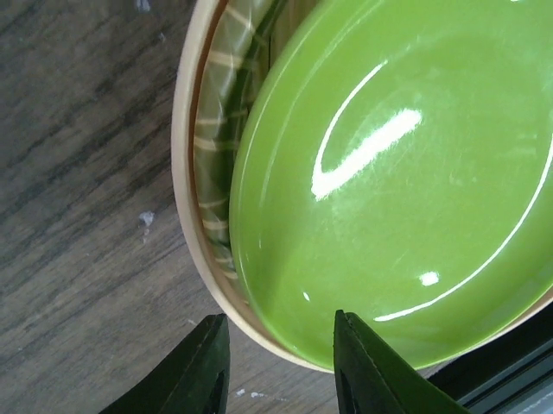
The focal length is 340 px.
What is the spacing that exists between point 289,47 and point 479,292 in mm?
129

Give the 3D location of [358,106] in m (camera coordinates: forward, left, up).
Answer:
(0.100, -0.023, 0.031)

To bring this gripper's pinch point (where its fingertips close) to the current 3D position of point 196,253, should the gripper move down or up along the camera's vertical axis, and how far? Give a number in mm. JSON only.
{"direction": "up", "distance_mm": 22}

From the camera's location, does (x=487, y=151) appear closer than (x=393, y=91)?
No

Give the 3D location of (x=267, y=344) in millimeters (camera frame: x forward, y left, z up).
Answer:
(120, 5, -48)

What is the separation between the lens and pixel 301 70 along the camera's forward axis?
0.268 feet

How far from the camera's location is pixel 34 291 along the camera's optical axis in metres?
0.121

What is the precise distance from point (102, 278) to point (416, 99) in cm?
12.6

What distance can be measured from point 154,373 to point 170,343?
0.096 meters

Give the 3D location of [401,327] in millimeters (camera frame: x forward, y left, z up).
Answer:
(138, -50, -48)

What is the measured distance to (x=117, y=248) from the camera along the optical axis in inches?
4.83

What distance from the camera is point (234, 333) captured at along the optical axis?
156mm

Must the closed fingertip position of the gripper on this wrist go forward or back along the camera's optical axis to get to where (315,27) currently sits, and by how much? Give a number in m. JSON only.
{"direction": "back", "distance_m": 0.020}

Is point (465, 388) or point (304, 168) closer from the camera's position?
point (304, 168)

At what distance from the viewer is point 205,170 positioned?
88mm

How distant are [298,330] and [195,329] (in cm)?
4.6

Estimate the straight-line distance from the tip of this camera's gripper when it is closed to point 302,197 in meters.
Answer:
0.040

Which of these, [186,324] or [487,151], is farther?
[186,324]

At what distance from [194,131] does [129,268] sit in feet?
0.229

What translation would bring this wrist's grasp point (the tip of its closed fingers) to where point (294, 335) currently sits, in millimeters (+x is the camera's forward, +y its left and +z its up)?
(19, -4, -7)

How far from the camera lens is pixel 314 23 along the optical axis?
0.074 metres

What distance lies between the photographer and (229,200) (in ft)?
0.287

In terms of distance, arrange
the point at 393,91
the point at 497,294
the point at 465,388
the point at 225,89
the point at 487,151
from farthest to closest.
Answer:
the point at 465,388
the point at 497,294
the point at 487,151
the point at 393,91
the point at 225,89

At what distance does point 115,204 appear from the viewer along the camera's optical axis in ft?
0.379

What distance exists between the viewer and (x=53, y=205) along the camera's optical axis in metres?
0.110

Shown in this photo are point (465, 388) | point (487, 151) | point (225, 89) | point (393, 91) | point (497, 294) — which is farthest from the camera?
point (465, 388)
